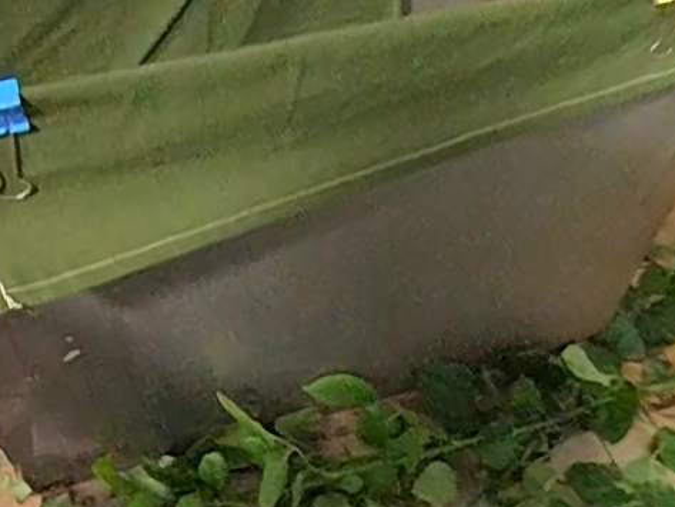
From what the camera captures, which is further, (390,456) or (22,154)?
(390,456)

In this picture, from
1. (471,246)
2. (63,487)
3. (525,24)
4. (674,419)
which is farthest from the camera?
(674,419)

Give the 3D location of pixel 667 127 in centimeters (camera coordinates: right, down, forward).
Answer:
(20.4, -7.8, 50.2)

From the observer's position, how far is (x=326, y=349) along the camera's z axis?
58.4 cm

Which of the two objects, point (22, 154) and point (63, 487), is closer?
point (22, 154)

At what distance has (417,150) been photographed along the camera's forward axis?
0.418 m

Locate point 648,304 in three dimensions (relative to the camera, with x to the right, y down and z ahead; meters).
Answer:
(0.287, 0.047, 0.749)

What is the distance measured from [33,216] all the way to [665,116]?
36.7 centimetres

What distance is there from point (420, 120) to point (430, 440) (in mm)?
318

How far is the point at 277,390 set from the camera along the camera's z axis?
61.7 cm

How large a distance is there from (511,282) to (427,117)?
0.227m

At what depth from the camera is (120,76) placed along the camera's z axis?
32.8 cm

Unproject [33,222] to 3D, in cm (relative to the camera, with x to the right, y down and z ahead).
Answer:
(-13.8, -1.4, 36.4)

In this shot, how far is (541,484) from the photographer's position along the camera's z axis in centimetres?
62.2

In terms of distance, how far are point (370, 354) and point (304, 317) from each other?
0.084 m

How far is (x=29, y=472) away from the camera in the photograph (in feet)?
2.011

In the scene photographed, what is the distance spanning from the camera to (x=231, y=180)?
0.387 meters

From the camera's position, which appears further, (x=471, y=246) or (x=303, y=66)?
(x=471, y=246)

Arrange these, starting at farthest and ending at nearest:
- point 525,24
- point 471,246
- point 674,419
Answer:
point 674,419, point 471,246, point 525,24

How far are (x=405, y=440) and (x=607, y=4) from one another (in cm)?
36.5

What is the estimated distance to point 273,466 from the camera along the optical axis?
0.583 meters

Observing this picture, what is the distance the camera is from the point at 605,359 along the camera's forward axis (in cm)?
71.8

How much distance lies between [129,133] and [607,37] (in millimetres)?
245
